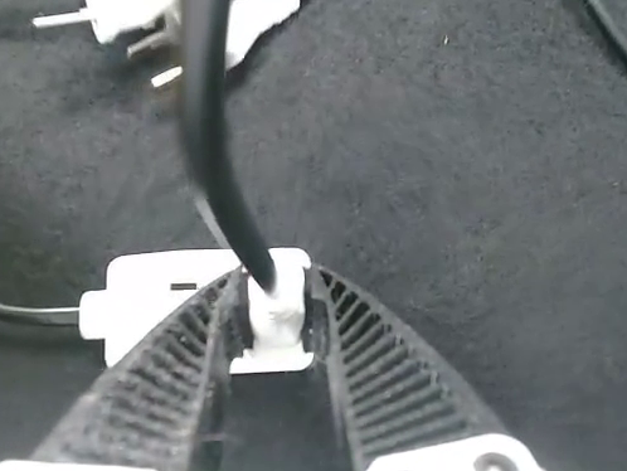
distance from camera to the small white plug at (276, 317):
4.8 inches
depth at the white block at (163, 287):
5.6 inches
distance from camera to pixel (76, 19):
6.5 inches
